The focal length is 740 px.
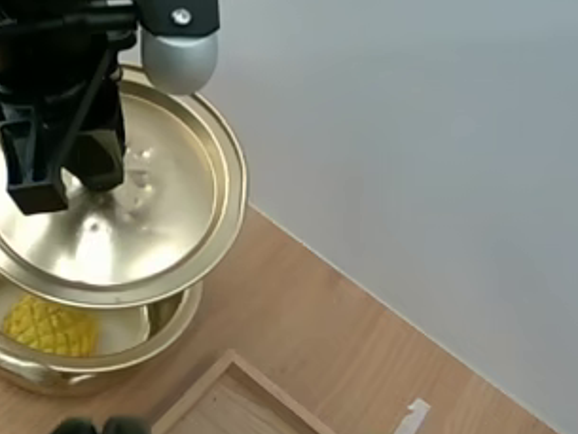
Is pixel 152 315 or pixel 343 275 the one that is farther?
pixel 343 275

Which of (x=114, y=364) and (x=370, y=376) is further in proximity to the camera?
(x=370, y=376)

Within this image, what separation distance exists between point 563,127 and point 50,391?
353 millimetres

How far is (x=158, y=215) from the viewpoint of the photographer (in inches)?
16.65

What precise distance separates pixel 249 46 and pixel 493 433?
0.34 m

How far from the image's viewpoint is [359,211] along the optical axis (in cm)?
57.7

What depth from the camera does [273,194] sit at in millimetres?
614

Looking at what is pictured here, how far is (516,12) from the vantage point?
447 mm

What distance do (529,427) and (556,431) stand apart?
23 millimetres

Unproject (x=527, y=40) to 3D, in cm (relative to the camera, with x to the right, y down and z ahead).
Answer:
(13.6, -10.2, 45.2)

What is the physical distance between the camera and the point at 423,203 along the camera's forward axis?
0.54m

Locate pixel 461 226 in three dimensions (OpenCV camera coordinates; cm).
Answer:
(11.9, 0.7, 53.8)

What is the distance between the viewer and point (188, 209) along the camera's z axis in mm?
431

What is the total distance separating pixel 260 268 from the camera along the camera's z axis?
0.59 m

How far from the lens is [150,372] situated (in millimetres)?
492

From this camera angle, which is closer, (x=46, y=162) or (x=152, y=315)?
(x=46, y=162)

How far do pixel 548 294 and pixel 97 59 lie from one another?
35.9 cm
